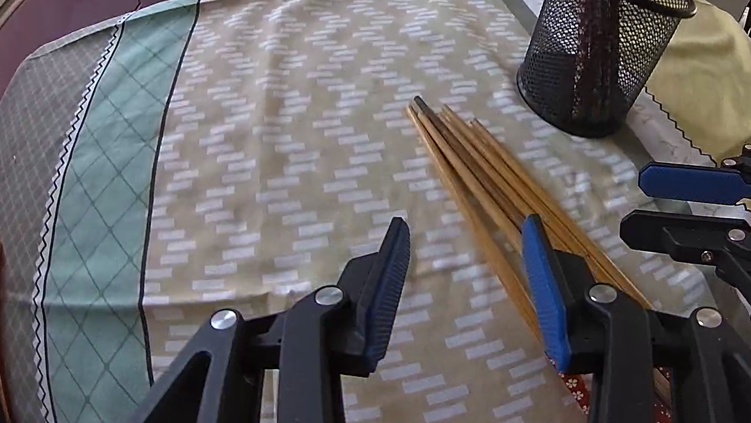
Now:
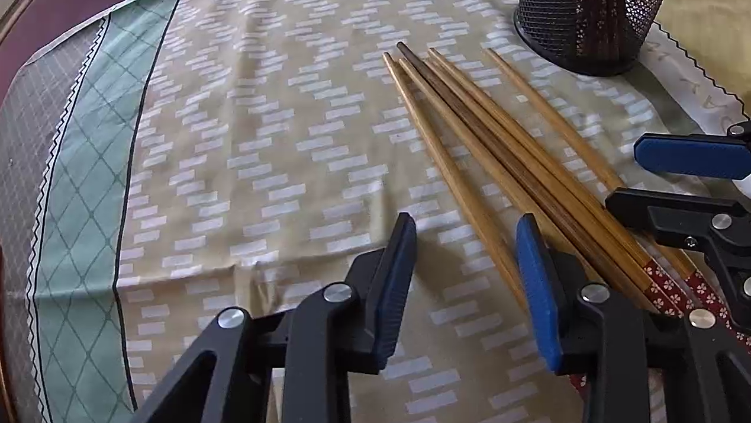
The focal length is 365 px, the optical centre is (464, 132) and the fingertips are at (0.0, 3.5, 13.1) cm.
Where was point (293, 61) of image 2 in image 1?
[316, 104]
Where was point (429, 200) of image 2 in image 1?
[444, 243]
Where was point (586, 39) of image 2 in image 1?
[581, 103]
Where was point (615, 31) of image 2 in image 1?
[607, 98]
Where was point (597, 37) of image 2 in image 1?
[591, 102]
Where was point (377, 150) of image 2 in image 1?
[398, 196]
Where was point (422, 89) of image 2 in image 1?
[438, 142]
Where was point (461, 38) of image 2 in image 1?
[470, 96]
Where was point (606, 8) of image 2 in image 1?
[601, 78]
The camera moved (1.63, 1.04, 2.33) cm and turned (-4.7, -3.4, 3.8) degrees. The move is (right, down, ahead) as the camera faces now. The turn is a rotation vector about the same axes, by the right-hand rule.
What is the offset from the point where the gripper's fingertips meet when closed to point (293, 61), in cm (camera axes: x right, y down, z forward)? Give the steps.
In image 1: (316, 104)
Lens distortion: too large to triangulate
Estimated depth ≈ 17.4 cm
Right of the camera ≈ -9.0 cm
Down from the camera ≈ -3.7 cm
From the fingertips = (right, down, depth) − fingertips = (-9.0, -3.7, 17.4) − (0.0, 3.5, 13.1) = (-9.0, -7.2, 4.3) cm
Between the fingers? no
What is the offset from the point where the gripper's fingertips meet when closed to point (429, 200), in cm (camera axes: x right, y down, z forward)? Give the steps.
In image 1: (444, 243)
Lens distortion: small
Without the rotation = (444, 243) rotated by (4.7, 3.4, -3.8) degrees = (472, 211)
Shift in x = 472 − 429 = 43 px
Pixels from centre = 472 − 464 = 8 px
Depth = (focal length × move right − pixels from centre × move ahead) ÷ shift = (365 × 1.63 − 8 × 2.33) ÷ 43 = (594.95 − 18.64) ÷ 43 = 576.31 ÷ 43 = 13.4 cm
Right of the camera = (x − centre x) × depth ÷ focal length = (429 − 464) × 13.4 ÷ 365 = -1.3 cm
Down from the camera = (y − centre y) × depth ÷ focal length = (200 − 132) × 13.4 ÷ 365 = 2.5 cm
From the fingertips = (right, down, depth) − fingertips = (-1.3, 2.5, 13.4) − (0.0, 3.5, 13.1) = (-1.3, -1.0, 0.3) cm
Between the fingers? maybe
